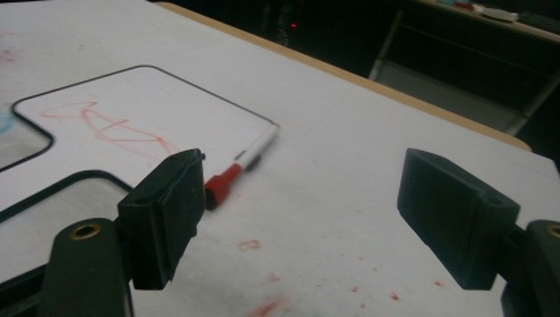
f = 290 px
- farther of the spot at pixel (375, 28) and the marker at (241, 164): the spot at pixel (375, 28)
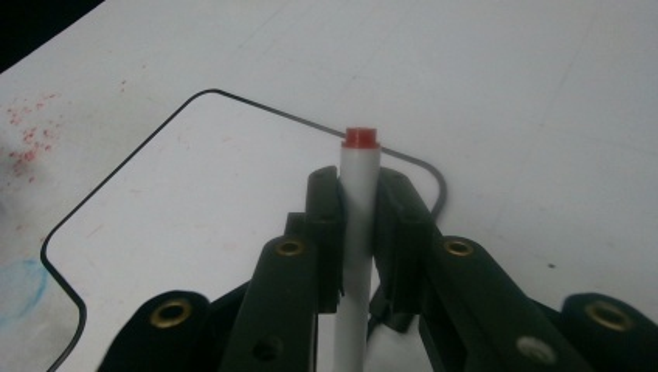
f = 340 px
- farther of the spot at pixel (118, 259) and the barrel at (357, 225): the spot at pixel (118, 259)
